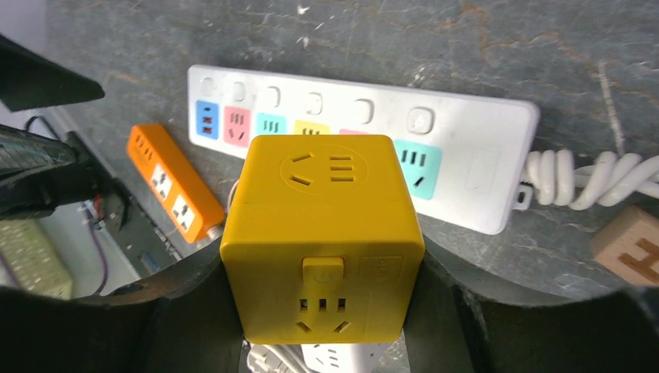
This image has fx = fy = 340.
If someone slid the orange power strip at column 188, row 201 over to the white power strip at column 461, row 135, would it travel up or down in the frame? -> up
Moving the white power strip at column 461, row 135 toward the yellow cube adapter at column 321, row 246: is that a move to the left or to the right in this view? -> left
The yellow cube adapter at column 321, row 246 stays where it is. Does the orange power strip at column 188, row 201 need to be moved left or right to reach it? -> right
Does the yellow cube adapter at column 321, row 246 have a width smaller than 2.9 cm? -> no
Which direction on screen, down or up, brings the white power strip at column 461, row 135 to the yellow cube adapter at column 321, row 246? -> down
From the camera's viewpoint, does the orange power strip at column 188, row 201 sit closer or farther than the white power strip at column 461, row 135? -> farther
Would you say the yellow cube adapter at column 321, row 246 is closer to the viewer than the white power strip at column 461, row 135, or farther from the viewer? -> closer
